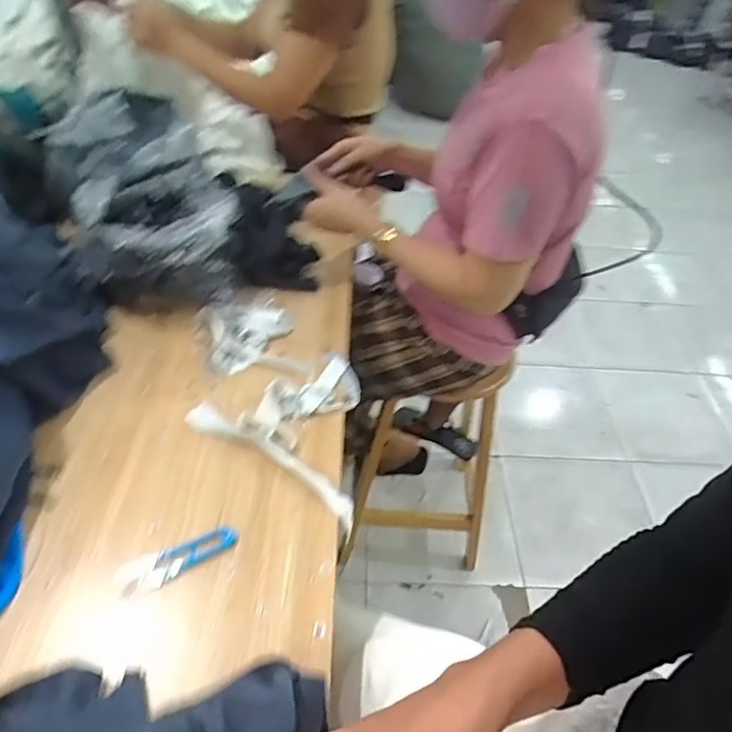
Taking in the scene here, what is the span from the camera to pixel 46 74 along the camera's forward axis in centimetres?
141.1

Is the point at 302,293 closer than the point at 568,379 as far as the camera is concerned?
Yes

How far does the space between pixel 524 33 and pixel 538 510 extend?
1.27m

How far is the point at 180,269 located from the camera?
0.77 m

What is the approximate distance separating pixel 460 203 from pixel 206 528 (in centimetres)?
55.9

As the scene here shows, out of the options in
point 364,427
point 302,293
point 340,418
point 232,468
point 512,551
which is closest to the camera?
point 232,468

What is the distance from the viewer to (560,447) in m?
1.86

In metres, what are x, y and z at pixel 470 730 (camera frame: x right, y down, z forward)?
(0.062, 0.217, 0.325)

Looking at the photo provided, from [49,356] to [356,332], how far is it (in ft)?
1.51

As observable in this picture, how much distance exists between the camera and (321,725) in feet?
1.48

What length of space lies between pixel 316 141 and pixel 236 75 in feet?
0.74

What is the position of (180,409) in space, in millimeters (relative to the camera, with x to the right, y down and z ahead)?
(-248, 57, 727)

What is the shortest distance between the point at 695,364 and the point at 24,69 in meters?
2.77

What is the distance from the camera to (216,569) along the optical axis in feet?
1.86

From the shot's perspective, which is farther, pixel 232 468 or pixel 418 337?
pixel 418 337

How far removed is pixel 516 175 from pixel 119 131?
646 millimetres

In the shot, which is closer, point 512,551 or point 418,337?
point 418,337

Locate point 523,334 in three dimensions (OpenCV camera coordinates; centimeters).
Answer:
(26.7, -5.4, 92.2)

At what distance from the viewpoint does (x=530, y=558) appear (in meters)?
1.49

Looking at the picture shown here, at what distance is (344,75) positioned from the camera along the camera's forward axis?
1229 millimetres

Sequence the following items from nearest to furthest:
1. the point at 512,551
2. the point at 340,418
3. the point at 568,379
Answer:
the point at 340,418
the point at 512,551
the point at 568,379

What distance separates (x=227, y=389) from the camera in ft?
2.51

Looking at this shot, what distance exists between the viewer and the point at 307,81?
4.030ft
